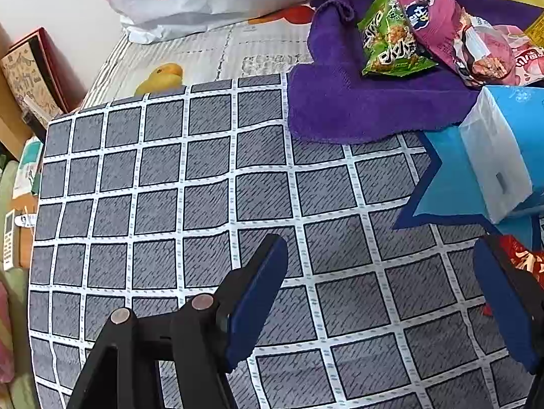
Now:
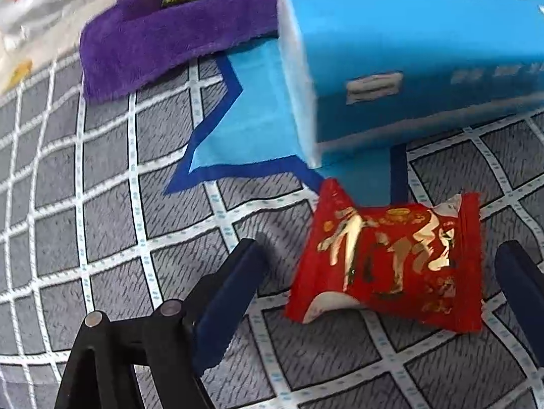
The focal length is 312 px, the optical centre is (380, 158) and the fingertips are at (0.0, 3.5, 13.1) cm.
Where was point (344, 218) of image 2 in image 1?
[523, 256]
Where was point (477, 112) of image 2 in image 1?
out of view
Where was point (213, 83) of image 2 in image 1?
[419, 152]
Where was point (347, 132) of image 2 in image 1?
[525, 208]
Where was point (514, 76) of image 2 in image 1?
out of view
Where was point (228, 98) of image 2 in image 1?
[433, 167]
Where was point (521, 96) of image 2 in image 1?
out of view
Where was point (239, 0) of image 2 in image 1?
[451, 99]
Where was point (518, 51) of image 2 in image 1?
out of view
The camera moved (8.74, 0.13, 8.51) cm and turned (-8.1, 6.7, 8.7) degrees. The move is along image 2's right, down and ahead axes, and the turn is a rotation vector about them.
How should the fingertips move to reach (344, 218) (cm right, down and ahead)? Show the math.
Match in image 1: (523, 256)
Lens distortion: too large to triangulate
Depth by eye ≈ 10.7 cm
Right of the camera = (x - centre x) × depth / focal length = (344 - 380) × 10.7 / 312 = -1.2 cm
Down from the camera = (y - centre y) × depth / focal length = (218 - 158) × 10.7 / 312 = 2.1 cm
Offset = (right, down, depth) - fingertips = (-1.2, 2.1, 10.7) - (0.0, 3.5, 13.1) = (-1.2, -1.4, -2.4) cm
Is that point where the fingertips would close? no
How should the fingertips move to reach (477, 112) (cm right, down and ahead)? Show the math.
Match in image 1: out of view, so can't triangulate
Depth by eye ≈ 14.1 cm
Right of the camera ≈ 4.5 cm
Down from the camera ≈ -2.2 cm
Offset = (right, down, depth) - fingertips = (4.5, -2.2, 14.1) - (0.0, 3.5, 13.1) = (4.5, -5.7, 1.0) cm
Is that point where the fingertips would close? no
